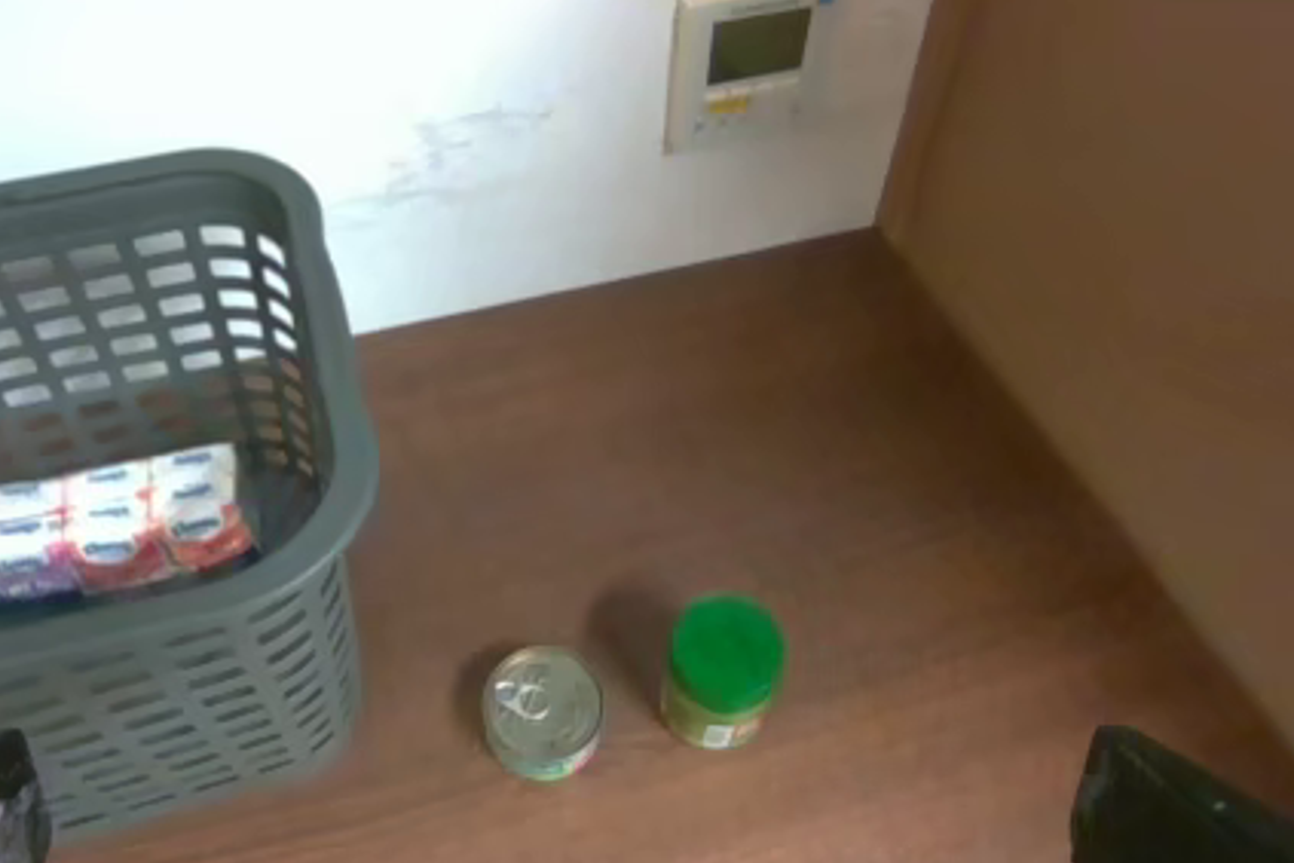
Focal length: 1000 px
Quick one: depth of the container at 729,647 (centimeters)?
57.7 centimeters.
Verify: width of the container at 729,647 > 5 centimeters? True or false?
True.
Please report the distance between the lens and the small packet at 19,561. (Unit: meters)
0.602 meters.
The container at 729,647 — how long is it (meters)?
0.096 meters.
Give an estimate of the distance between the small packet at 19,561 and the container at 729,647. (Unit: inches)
17.0 inches.
